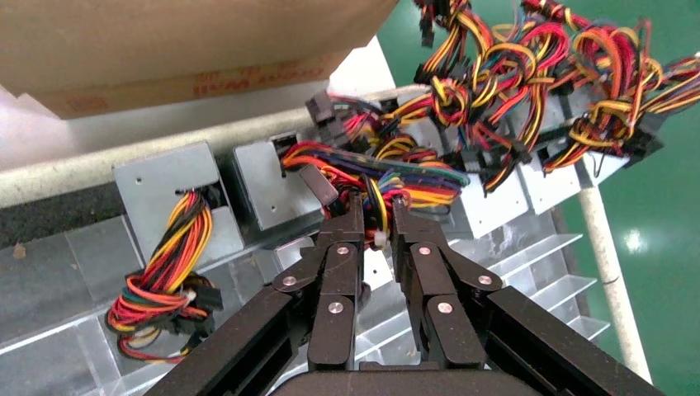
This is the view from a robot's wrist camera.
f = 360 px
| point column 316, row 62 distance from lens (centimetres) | 51.3 |
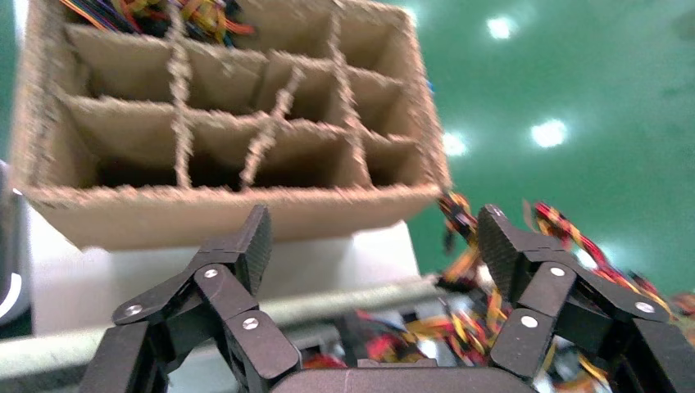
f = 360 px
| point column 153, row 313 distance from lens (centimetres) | 9.1 |
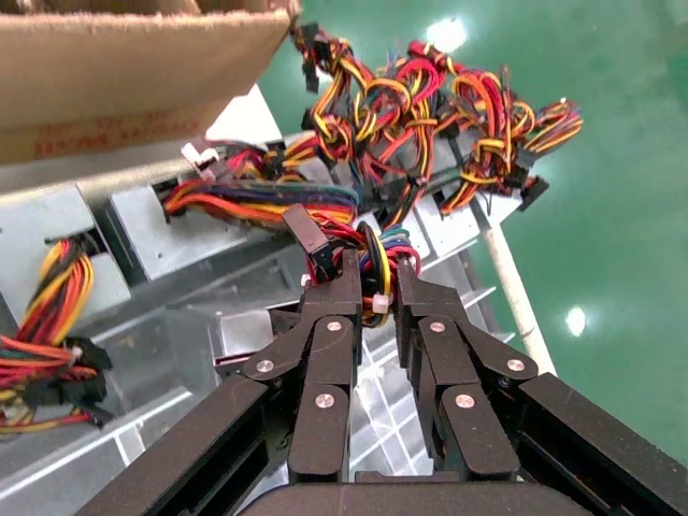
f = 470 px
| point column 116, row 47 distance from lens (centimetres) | 39.0 |
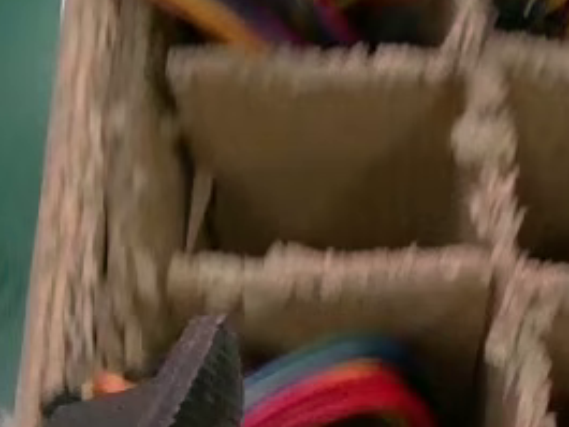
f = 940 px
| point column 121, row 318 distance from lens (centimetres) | 25.0 |
